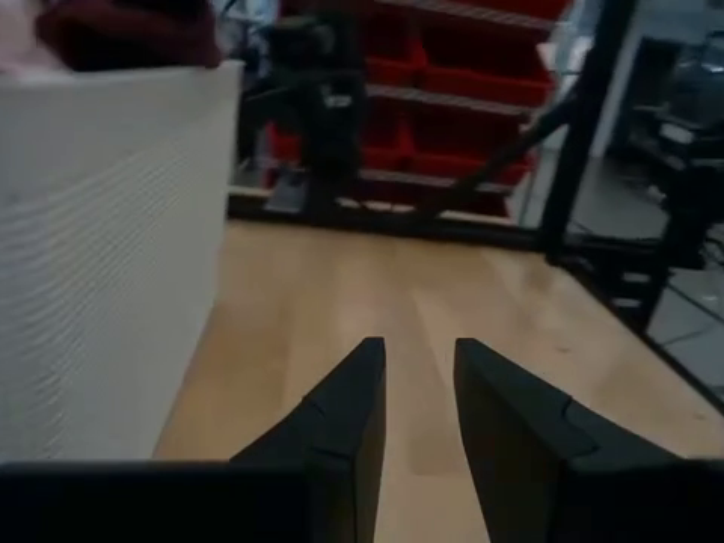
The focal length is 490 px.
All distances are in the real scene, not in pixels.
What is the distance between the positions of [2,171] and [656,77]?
19.985 ft

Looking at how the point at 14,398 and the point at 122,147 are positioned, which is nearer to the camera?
the point at 14,398

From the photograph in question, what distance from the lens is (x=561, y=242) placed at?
77.3cm

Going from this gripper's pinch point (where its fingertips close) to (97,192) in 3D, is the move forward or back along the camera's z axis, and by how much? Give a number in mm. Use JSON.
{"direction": "forward", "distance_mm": 49}

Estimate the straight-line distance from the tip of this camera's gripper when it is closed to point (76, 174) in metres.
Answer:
0.112

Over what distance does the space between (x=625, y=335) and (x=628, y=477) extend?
1.836 feet

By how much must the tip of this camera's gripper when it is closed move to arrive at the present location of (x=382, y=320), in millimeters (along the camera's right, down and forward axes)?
(7, 30, 385)

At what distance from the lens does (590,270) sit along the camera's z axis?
30.68 inches

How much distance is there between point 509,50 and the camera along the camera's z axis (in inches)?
82.81

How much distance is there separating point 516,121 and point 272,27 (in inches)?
73.43

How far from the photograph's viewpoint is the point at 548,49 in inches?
84.49

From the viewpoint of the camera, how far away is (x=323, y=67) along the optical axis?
1.784 feet

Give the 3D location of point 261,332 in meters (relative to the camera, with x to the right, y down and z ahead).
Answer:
(-0.090, 0.055, 0.444)

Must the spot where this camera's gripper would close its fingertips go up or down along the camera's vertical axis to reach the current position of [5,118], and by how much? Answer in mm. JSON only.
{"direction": "up", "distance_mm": 54}

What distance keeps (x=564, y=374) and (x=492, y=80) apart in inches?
71.69

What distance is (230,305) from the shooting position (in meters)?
0.483

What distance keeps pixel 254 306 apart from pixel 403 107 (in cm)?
180.5

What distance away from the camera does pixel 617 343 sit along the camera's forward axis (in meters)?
0.516

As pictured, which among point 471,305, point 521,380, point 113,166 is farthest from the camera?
point 471,305

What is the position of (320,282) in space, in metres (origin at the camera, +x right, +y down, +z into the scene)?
(-0.047, 0.013, 0.560)

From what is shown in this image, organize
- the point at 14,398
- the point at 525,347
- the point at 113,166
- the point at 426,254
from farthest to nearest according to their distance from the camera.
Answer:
the point at 426,254 > the point at 525,347 > the point at 113,166 > the point at 14,398

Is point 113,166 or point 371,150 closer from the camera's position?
point 113,166

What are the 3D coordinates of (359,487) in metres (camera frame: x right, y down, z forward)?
(0.000, 0.029, 0.066)

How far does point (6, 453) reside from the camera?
0.142 m

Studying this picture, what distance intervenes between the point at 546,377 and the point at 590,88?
451 mm

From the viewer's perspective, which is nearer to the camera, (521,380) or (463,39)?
(521,380)

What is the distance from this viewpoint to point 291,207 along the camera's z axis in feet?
2.445
